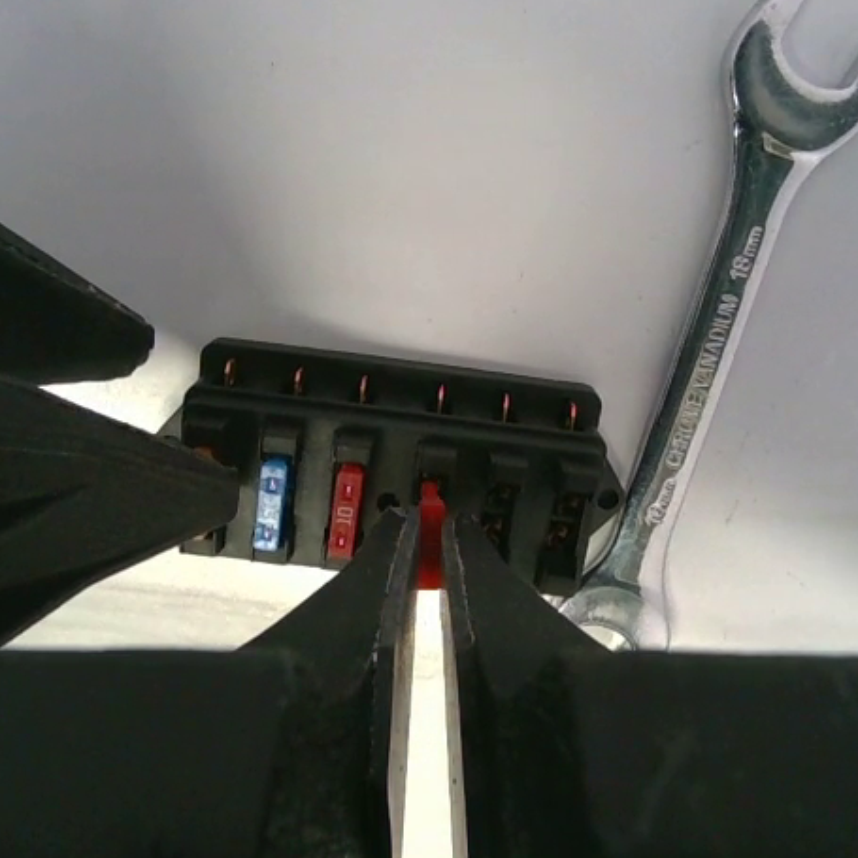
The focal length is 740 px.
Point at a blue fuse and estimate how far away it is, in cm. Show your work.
Location: (276, 468)
Edges: (269, 552), (278, 456)
Size in pixels = √((278 - 269)² + (552 - 456)²) = 96 px
Physical size ≈ 2.0 cm
Depth = focal length × physical size / size in pixels = 740 × 2.0 / 96 = 15.4 cm
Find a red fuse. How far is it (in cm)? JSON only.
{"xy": [347, 493], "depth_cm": 15.3}
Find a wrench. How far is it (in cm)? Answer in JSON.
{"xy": [791, 121], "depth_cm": 16.1}
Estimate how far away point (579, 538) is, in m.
0.165
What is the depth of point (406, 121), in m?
0.164
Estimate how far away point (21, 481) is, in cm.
10.3
